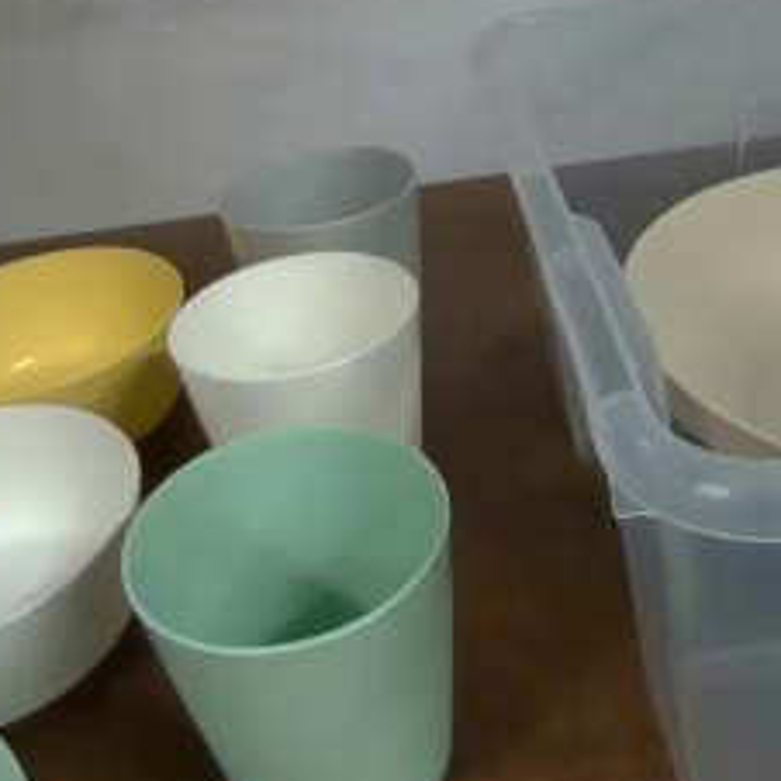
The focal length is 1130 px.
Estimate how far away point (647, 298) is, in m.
0.356
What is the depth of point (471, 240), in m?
0.542
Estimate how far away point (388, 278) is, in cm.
35.5
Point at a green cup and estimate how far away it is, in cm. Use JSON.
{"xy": [288, 551], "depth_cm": 29.5}
